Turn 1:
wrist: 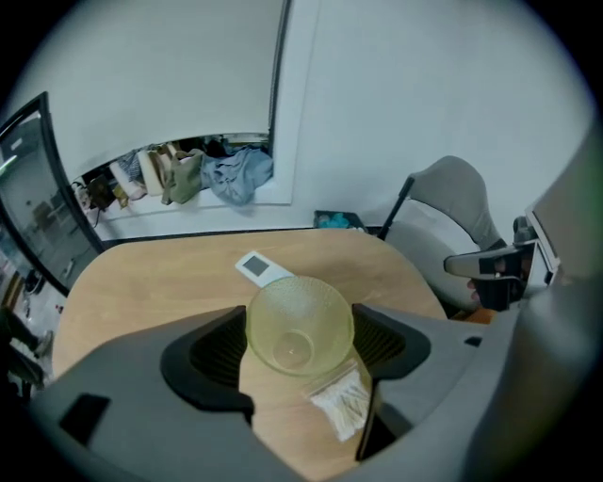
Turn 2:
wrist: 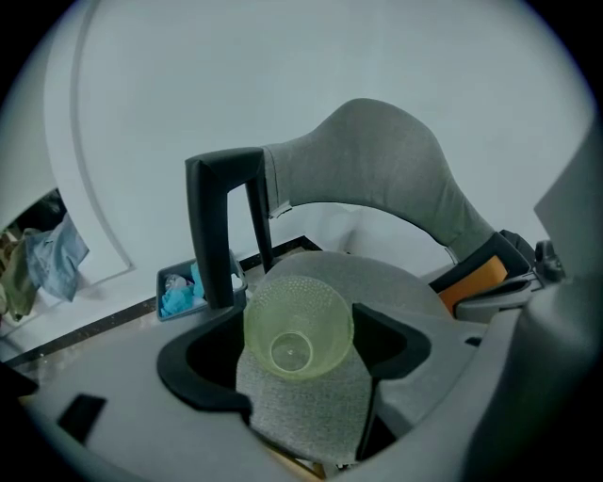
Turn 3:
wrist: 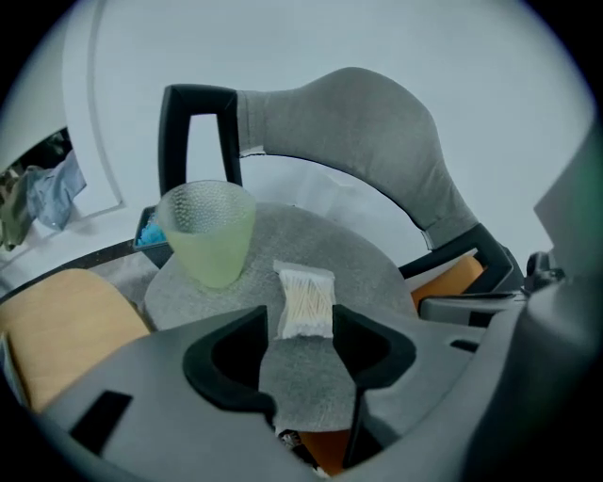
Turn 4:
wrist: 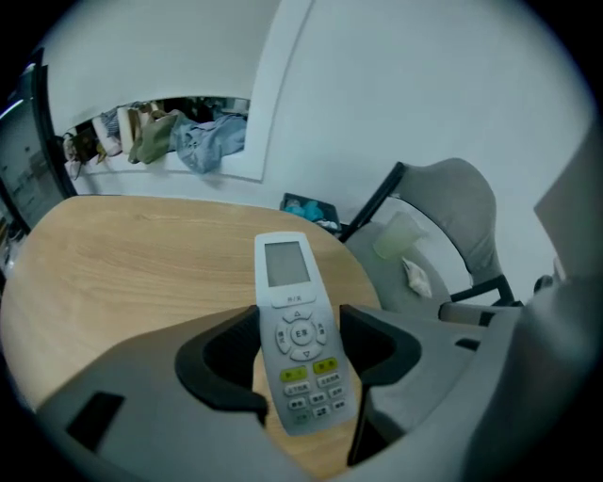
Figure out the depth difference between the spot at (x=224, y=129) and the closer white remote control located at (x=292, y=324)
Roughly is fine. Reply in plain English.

Estimated 432 millimetres.

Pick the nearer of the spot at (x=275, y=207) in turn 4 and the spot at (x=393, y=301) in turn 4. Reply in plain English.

I'd say the spot at (x=393, y=301) in turn 4.

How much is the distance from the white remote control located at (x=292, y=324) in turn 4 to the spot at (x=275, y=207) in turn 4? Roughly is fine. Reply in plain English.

About 756 millimetres, straight-line.

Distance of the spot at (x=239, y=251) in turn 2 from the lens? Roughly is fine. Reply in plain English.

Looks like 603 millimetres.

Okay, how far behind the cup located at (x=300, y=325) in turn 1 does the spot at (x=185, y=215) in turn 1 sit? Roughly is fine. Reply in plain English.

About 566 millimetres.

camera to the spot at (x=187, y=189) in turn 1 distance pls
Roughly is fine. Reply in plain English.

The camera is 521 millimetres from the spot at (x=187, y=189) in turn 1.

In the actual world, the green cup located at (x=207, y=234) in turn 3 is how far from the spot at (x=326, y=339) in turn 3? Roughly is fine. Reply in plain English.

roughly 163 millimetres

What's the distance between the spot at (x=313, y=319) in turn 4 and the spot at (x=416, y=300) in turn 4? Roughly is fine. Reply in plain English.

It comes to 321 millimetres.

